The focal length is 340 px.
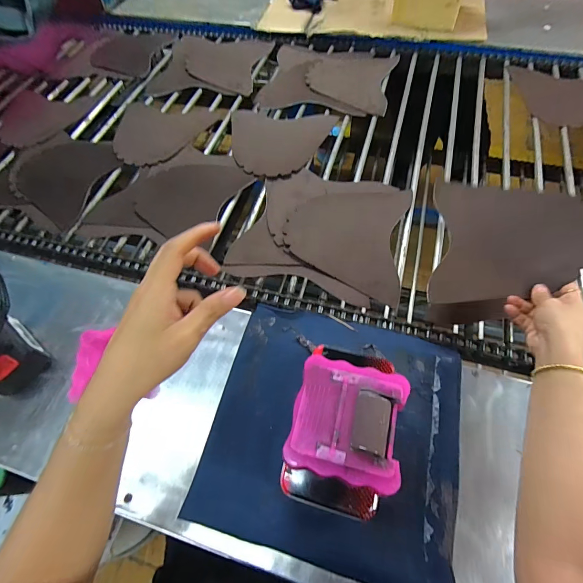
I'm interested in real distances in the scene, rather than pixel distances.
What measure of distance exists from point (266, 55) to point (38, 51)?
649 millimetres

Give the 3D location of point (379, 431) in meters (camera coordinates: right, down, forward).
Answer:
(0.084, 0.133, 0.319)

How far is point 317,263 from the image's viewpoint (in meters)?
0.58

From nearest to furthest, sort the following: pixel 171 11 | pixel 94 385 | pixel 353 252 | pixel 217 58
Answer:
1. pixel 94 385
2. pixel 353 252
3. pixel 217 58
4. pixel 171 11

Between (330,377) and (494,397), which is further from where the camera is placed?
(494,397)

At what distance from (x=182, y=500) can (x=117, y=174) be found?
25.93 inches

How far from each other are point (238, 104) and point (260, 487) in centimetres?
83.2

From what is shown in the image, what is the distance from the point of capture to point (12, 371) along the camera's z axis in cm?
46.3

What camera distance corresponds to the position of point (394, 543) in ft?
1.22

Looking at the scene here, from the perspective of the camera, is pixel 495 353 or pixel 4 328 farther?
pixel 495 353

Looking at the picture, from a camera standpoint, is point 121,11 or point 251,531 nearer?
point 251,531

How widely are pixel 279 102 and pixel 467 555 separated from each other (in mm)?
905

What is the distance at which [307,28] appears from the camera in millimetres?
951

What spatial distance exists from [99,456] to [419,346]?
1.358 ft

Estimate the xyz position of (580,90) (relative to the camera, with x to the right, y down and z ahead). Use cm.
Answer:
(66.9, -46.5, 77.6)

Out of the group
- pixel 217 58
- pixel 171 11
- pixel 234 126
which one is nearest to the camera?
pixel 234 126

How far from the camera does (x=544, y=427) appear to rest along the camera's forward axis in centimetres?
35.6

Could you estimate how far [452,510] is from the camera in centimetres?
38.9

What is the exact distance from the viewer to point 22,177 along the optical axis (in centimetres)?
72.1

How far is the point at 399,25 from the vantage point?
2.948ft

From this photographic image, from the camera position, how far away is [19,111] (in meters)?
0.85

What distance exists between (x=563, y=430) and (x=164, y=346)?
0.40 meters

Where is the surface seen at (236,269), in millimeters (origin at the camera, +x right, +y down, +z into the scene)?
(-96, -39, 585)
